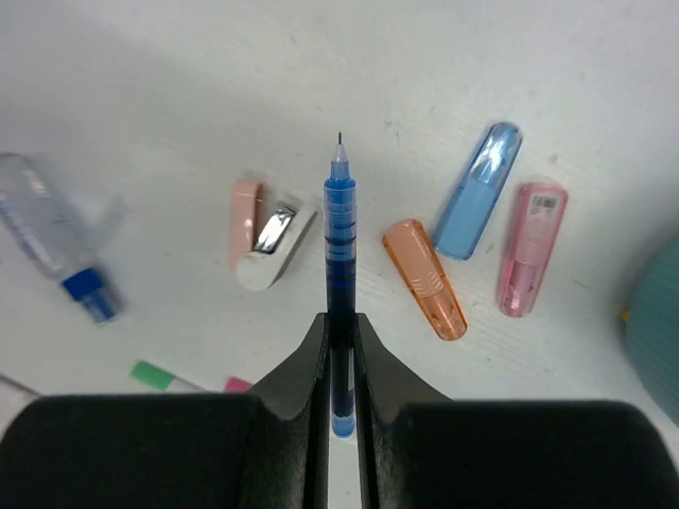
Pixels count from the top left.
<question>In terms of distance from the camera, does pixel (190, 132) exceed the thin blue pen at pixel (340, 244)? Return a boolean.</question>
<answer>True</answer>
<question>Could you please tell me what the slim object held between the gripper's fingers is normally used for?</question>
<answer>It is normally used for writing or drawing.</answer>
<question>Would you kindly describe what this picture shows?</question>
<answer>A black gripper holds a slim blue pen or mechanical pencil upright above a pale surface scattered with small orange, blue and pink markers and other stationery-like items.</answer>
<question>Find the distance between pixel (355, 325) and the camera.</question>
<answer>About 133 mm.</answer>
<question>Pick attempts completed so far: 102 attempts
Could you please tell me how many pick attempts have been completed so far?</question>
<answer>102 attempts</answer>
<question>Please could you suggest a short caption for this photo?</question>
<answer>A black gripper holds a blue writing tool over scattered stationery.</answer>
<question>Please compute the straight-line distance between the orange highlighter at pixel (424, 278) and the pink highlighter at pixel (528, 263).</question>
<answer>About 64 mm.</answer>
